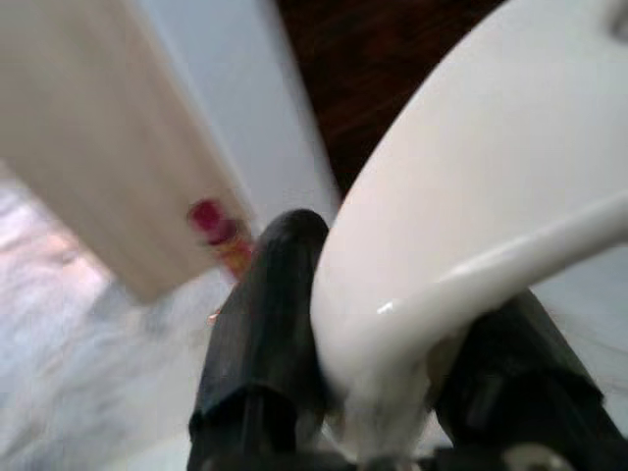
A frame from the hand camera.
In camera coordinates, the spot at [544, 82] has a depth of 59 mm.
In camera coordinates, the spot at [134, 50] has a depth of 875 mm.
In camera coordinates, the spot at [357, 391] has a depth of 61 mm.
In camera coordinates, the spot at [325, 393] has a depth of 64 mm.
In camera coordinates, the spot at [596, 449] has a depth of 85 mm.
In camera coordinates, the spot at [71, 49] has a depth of 844 mm.
